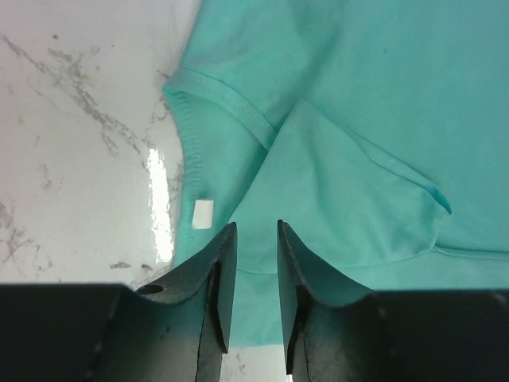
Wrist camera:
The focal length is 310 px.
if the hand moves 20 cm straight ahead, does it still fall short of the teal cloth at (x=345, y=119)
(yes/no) no
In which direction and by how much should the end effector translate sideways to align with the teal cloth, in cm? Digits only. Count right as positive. +7
